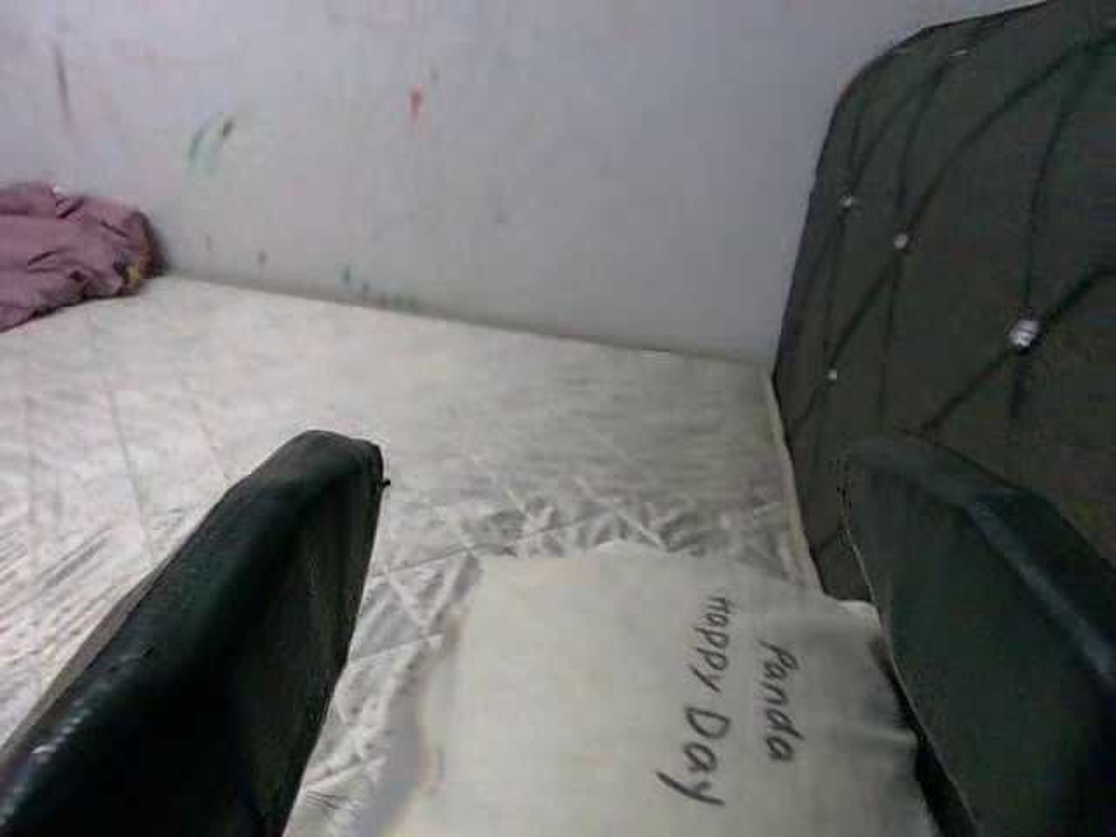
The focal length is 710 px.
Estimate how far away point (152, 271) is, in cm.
142.1
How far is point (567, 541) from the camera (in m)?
0.760
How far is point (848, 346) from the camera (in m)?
0.764
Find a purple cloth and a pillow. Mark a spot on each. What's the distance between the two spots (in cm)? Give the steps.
Purple cloth: pixel (72, 251), depth ≈ 128.3 cm
Pillow: pixel (625, 687), depth ≈ 38.6 cm
Difference in the image plane ≈ 101.8 cm
Depth difference = 128.3 - 38.6 = 89.7 cm
Total distance = √(difference in the image plane² + depth difference²) = √(101.8² + 89.7²) = 135.7 cm
